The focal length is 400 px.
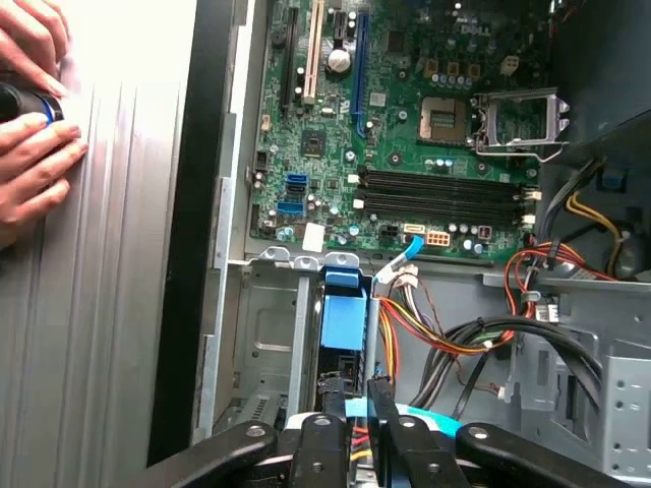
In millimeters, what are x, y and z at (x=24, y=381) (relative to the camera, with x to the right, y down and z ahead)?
(-271, 120, 359)

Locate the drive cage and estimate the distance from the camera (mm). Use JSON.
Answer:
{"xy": [267, 337], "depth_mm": 359}

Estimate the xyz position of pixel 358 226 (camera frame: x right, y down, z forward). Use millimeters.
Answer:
(29, -20, 347)

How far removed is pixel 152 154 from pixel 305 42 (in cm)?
17.2

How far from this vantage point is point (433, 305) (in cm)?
35.8

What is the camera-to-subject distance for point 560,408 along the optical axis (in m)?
0.34

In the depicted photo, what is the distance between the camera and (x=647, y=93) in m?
0.24

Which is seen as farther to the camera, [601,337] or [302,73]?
[302,73]

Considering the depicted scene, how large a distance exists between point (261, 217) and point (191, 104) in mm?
162

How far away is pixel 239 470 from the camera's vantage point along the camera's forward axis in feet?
0.32

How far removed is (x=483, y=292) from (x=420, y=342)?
0.235ft

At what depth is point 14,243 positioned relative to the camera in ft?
1.19

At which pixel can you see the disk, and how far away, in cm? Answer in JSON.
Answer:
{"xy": [343, 323], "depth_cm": 20.4}

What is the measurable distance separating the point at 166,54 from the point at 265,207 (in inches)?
7.02

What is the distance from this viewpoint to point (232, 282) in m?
0.32

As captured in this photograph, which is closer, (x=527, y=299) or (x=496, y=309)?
(x=527, y=299)

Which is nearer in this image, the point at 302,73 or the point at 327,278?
the point at 327,278

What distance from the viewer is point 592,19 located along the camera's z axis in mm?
305

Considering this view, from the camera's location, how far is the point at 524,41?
353mm
